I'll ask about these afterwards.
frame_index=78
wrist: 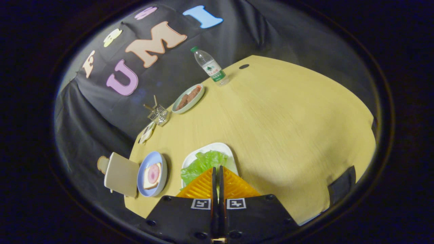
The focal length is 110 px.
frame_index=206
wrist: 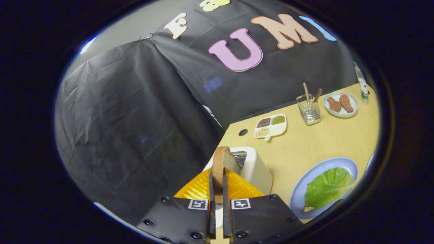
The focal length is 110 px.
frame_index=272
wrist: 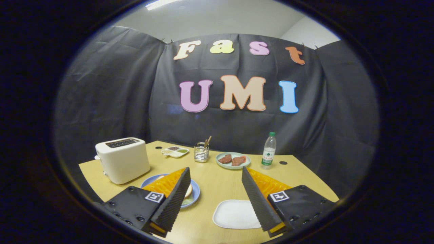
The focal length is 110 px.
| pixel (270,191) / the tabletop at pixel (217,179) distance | 16.0 in. |
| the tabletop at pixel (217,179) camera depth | 17.0 in. |
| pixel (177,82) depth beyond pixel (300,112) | 7.0 in. |
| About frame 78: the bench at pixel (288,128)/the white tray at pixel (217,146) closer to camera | The bench. |
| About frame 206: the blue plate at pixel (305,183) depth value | 7.1 in. |
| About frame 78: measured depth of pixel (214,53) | 22.7 in. |
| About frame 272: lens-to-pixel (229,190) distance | 14.0 in. |
